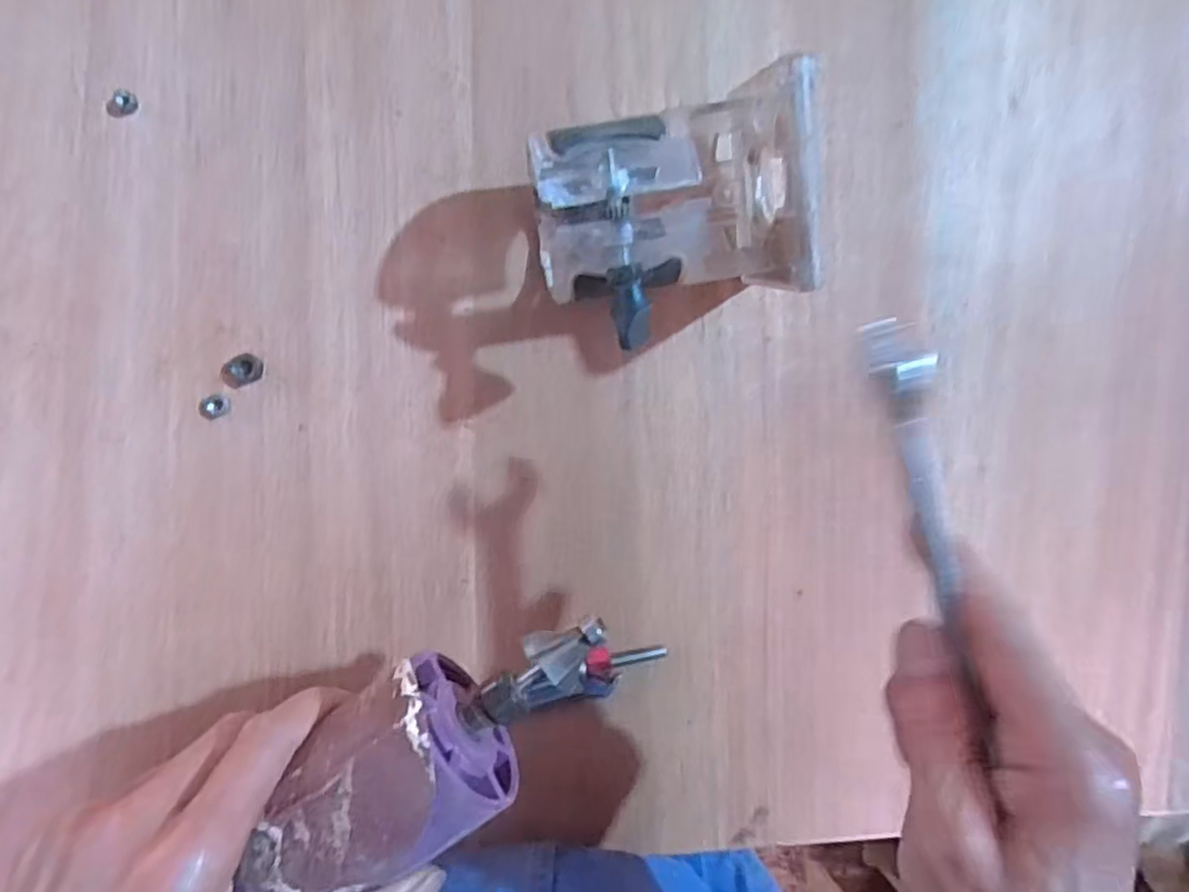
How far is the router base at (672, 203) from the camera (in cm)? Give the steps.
Edge pixels: (539, 257), (819, 168)
Physical size ~ 12.6 cm
Apparent size = sqrt((819 - 539)**2 + (257 - 168)**2) = 294 px
Focal length ~ 700 px
Distance from the camera = focal length * physical size / apparent size = 700 * 12.6 / 294 = 30.0 cm
